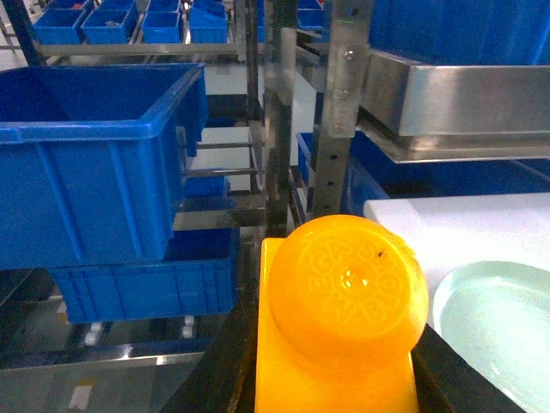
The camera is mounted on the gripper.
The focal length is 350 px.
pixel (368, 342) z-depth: 6.0 cm
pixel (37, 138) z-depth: 30.5 cm
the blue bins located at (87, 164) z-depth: 33.1 cm
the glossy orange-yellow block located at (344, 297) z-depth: 6.3 cm
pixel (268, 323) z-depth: 7.3 cm
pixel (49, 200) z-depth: 34.6 cm
